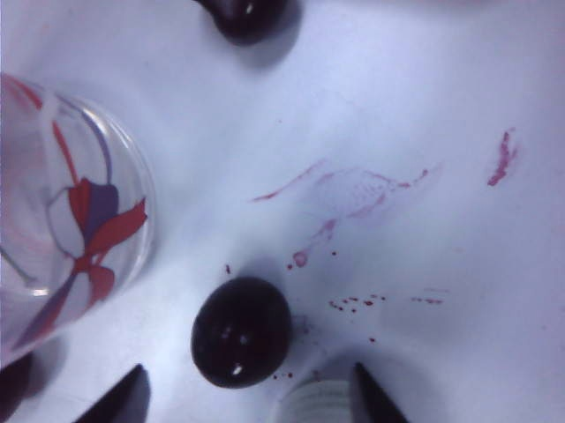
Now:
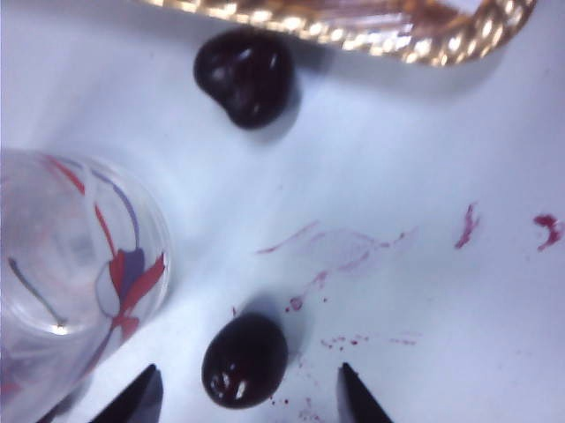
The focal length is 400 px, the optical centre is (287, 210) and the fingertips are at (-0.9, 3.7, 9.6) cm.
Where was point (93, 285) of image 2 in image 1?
[44, 211]
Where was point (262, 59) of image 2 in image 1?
out of view
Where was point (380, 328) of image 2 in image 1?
[400, 285]
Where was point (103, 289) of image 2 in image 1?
[59, 219]
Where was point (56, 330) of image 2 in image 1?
out of view
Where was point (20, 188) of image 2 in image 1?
out of view
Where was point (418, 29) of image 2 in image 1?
out of view
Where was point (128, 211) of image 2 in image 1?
[99, 142]
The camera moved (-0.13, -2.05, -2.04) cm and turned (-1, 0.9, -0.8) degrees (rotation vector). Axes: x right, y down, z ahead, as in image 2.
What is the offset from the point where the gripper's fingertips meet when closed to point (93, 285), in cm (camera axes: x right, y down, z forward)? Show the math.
Same point in image 1: (44, 211)
Lens distortion: small
Corrected for the turn = (44, 211) rotated by (1, -0.9, 0.8) degrees = (35, 201)
Parallax in y = 201 - 285 = -84 px
Pixels from centre = 201 - 210 = -9 px
Depth = (focal length * move down - pixels from centre * move ahead) / parallax = (400 * (-2.05) - (-9) * (-2.04)) / (-84) = (-820 - 18.36) / (-84) = -838.36 / (-84) = 10.0 cm
Right of the camera = (x - centre x) * depth / focal length = (93 - 287) * 10.0 / 400 = -4.8 cm
Down from the camera = (y - centre y) * depth / focal length = (285 - 210) * 10.0 / 400 = 1.9 cm
From the fingertips = (right, down, depth) - fingertips = (-4.8, 1.9, 10.0) - (-0.9, 3.7, 9.6) = (-3.9, -1.8, 0.4) cm
If I closed now, would that point be between the fingertips? maybe
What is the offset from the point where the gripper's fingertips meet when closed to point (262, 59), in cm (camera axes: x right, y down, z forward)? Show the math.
Same point in image 1: out of view, so can't triangulate
Depth by eye: about 11.3 cm
Right of the camera = (x - centre x) * depth / focal length = (262 - 287) * 11.3 / 400 = -0.7 cm
Down from the camera = (y - centre y) * depth / focal length = (59 - 210) * 11.3 / 400 = -4.3 cm
From the fingertips = (right, down, depth) - fingertips = (-0.7, -4.3, 11.3) - (-0.9, 3.7, 9.6) = (0.2, -8.0, 1.7) cm
If I closed now, would that point be between the fingertips? no
